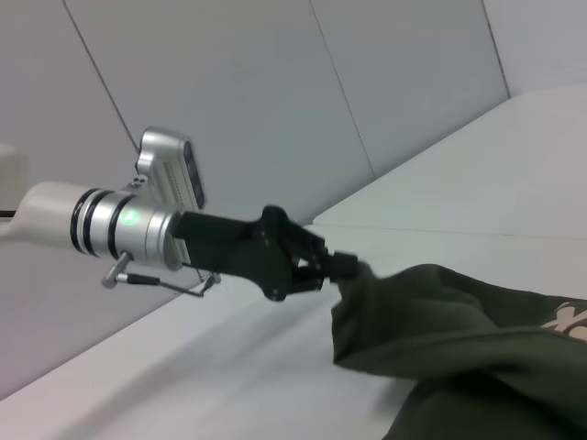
What's the range from the camera to pixel [437, 87]? No need to be exact.
1117 mm
What's the range from the camera to pixel [238, 426]? No need to be exact.
464 mm
What's the range from the camera to pixel [398, 30]? No need to be exact.
1059 mm
What's the range from the camera to pixel [432, 420]? No need to be exact.
344 mm
